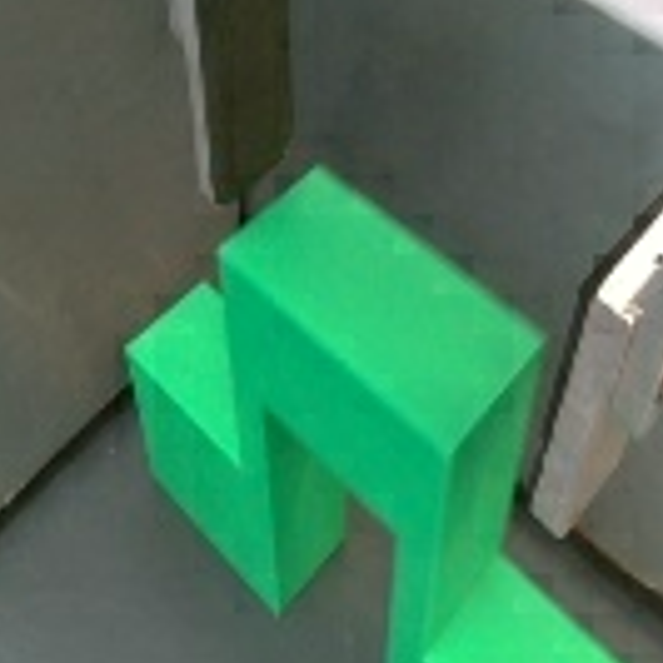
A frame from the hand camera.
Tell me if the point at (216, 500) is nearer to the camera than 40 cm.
yes
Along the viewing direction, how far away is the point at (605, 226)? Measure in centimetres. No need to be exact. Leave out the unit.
24
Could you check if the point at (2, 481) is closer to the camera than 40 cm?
yes
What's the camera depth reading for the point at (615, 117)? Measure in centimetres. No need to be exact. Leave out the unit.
24
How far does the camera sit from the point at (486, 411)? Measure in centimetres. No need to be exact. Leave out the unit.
14
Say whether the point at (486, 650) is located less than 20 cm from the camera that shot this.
yes
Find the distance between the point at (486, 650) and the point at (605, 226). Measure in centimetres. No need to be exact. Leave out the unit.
11
